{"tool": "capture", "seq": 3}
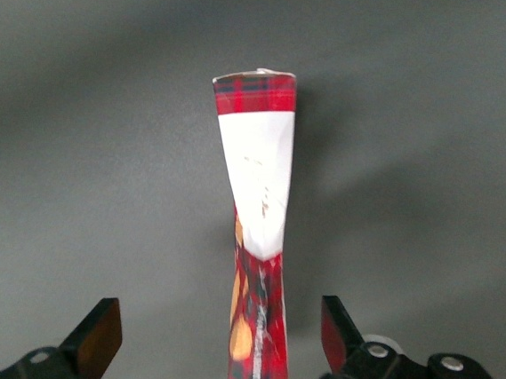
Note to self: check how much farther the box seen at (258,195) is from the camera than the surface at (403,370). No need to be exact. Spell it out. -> Eight centimetres
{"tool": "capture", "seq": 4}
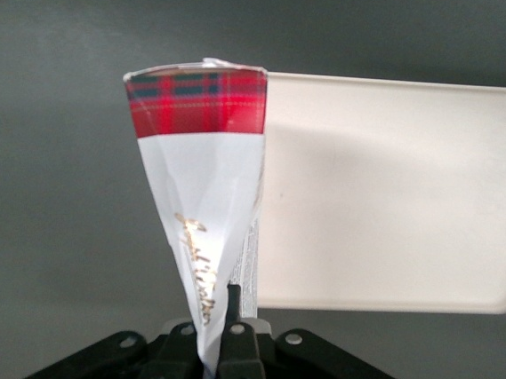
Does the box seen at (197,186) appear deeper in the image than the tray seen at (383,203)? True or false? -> False
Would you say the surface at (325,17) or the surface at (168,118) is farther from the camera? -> The surface at (325,17)
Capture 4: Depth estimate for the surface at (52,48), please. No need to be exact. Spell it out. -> Thirty-three centimetres
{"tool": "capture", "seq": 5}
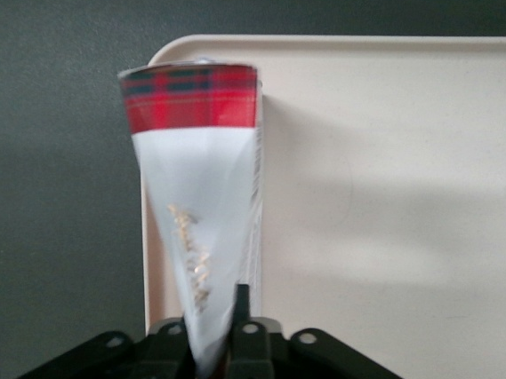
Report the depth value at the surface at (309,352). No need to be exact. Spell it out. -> Ten centimetres
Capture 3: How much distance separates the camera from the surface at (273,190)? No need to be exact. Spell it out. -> Eighteen centimetres
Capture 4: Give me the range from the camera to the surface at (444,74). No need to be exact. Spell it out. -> Thirty-six centimetres
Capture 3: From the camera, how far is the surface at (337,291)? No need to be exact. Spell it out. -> Twenty-nine centimetres
